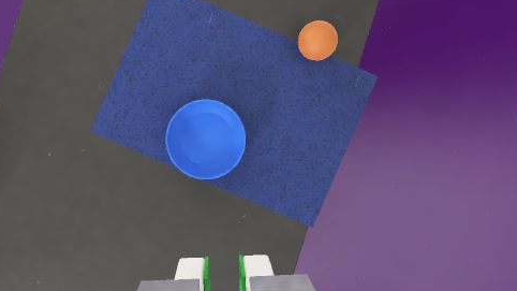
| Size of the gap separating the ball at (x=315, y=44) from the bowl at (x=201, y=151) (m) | 0.133 |
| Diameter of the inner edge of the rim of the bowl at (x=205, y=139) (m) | 0.112 |
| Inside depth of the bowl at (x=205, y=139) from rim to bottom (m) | 0.028 |
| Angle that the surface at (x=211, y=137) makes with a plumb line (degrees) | 90 |
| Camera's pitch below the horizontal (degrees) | 84 |
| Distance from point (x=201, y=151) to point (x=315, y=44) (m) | 0.228 |
